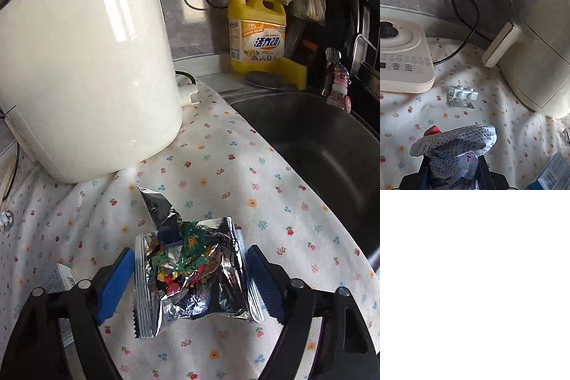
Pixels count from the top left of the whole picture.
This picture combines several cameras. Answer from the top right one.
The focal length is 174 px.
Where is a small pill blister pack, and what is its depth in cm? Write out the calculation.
Location: (463, 97)
Opposite edges: (459, 107), (464, 87)
Size in the image = sqrt((464 - 459)^2 + (107 - 87)^2) = 21 px
Real size: about 3.1 cm
Depth = focal length * real size / size in the image = 174 * 3.1 / 21 = 25.7 cm
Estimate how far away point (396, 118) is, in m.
0.201
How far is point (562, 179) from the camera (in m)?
0.221
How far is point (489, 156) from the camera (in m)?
0.226
